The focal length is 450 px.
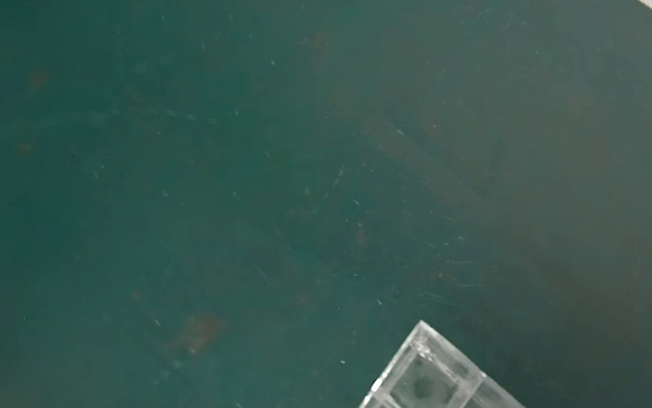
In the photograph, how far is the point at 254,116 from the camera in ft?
0.86

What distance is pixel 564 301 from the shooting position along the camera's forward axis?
198 millimetres

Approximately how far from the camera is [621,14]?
0.25 metres

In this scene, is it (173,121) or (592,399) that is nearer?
(592,399)

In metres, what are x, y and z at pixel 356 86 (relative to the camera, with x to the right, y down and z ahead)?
(0.020, -0.062, 0.261)

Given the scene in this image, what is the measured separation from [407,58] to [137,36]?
0.15m

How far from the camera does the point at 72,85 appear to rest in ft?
0.94

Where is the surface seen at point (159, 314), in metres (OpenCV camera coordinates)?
(-0.073, 0.048, 0.230)

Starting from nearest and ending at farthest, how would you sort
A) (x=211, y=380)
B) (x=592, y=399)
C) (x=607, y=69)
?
(x=592, y=399) < (x=211, y=380) < (x=607, y=69)

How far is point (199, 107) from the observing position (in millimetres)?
270

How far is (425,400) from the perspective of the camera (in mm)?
193

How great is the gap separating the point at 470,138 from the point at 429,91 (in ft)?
0.12

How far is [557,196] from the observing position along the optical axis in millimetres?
217

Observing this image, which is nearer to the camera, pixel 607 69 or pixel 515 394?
pixel 515 394

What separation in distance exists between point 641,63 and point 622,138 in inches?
2.06

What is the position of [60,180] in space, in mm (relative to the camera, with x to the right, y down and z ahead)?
(-127, -10, 265)

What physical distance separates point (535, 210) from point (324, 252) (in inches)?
4.36

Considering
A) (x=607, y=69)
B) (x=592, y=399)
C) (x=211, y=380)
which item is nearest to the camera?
(x=592, y=399)

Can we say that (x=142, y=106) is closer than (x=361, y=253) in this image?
No

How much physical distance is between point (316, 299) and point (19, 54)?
0.696 feet

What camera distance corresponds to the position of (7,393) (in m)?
0.23

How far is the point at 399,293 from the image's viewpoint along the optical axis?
21.4 centimetres

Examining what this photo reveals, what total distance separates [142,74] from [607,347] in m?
0.28
